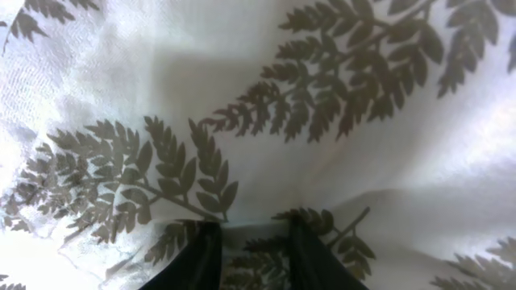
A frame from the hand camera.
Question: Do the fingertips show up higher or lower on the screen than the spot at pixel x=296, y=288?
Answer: higher

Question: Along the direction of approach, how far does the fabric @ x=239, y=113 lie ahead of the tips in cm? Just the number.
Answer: 0.6

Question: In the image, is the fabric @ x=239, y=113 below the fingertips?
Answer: no

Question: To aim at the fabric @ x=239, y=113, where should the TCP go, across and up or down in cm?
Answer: left: 0.5, up: 4.6

